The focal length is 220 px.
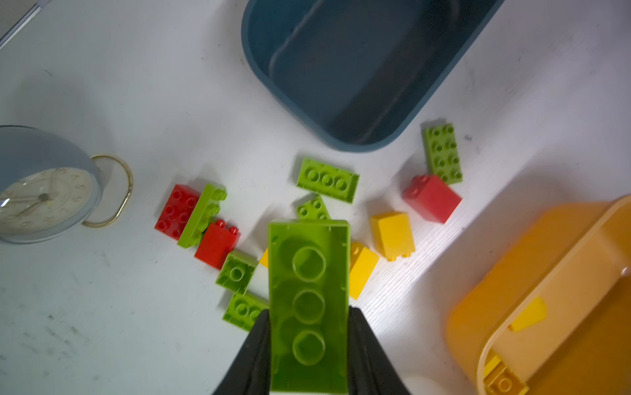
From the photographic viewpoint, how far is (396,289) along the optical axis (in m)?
0.26

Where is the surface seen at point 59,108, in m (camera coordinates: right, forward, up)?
(-0.274, 0.241, 0.088)

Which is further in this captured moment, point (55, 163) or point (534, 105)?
point (534, 105)

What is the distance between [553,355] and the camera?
10.28 inches

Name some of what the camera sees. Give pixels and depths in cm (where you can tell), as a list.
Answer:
- lime green lego (308,290): 8.7 cm
- small round clock (44,192)

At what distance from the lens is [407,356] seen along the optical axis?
255mm

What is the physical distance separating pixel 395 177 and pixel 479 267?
14.0cm

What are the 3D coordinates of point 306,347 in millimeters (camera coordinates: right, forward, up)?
(-2, 91, -59)

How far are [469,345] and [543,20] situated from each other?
1.160 feet

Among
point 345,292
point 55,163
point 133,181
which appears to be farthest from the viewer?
point 133,181

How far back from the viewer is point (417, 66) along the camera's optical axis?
25.1 centimetres

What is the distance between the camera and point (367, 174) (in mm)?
252

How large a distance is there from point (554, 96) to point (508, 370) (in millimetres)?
296

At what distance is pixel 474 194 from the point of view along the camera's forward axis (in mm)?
259

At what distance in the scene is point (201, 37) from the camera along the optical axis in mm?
246

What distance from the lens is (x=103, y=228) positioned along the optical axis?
0.24 metres

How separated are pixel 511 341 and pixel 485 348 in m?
0.11
